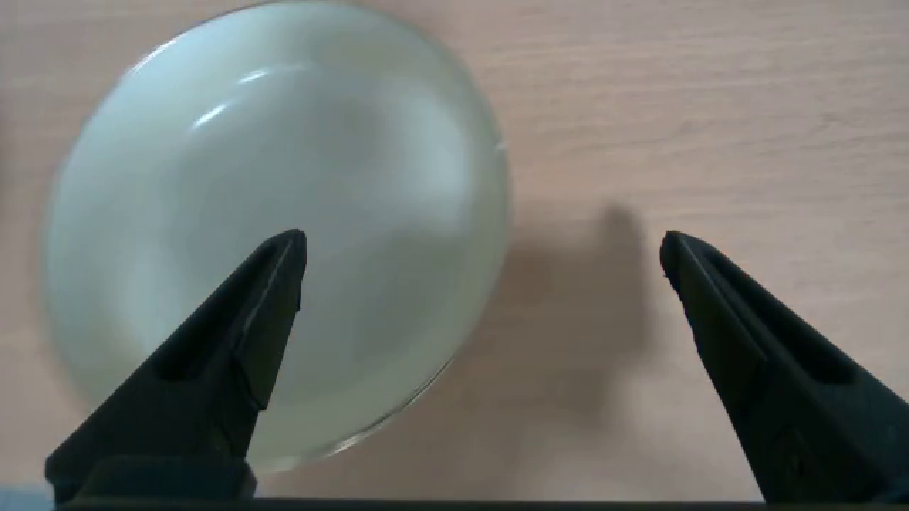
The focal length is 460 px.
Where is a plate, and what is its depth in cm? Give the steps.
Position in the image: (298, 119)
Opposite edges: (73, 149), (486, 301)
Size in pixels = sqrt((486 - 73)**2 + (301 - 149)**2) = 440 px
Actual size ~ 16.6 cm
Distance from the camera = focal length * actual size / size in pixels = 460 * 16.6 / 440 = 17.4 cm
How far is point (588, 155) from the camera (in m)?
0.18
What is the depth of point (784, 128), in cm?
17.4
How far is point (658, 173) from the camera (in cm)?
17.5
